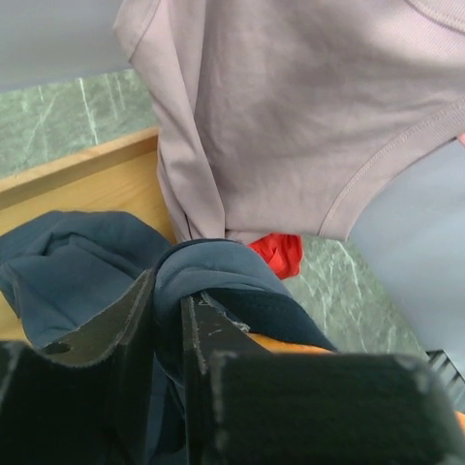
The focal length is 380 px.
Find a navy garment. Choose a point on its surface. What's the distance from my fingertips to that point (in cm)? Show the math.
Where the fingertips would meet: at (168, 280), depth ≈ 14.9 cm
Navy garment: at (63, 265), depth ≈ 41.1 cm
Forward = object depth - fingertip depth = 41.1 - 14.9 = 26.2 cm
Right of the fingertips ≈ -12.5 cm
Down from the fingertips ≈ 1.6 cm
Straight-line distance = sqrt(forward^2 + right^2 + down^2) = sqrt(26.2^2 + (-12.5)^2 + 1.6^2) = 29.1 cm
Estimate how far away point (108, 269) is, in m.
0.417
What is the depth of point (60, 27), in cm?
50.5
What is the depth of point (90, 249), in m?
0.438
